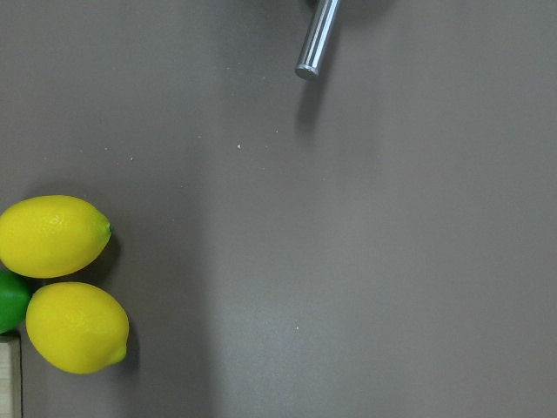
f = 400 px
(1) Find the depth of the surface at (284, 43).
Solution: ~14.3 inches.
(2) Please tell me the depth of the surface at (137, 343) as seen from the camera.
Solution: ~14.6 inches.
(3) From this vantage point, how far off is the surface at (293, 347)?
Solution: ~14.7 inches.
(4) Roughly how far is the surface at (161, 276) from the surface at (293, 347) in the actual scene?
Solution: ~5.4 inches.
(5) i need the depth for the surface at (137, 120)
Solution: ~14.3 inches.
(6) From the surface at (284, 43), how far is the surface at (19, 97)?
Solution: ~9.5 inches.
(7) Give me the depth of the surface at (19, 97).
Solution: ~14.2 inches.
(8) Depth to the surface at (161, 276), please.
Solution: ~14.5 inches.
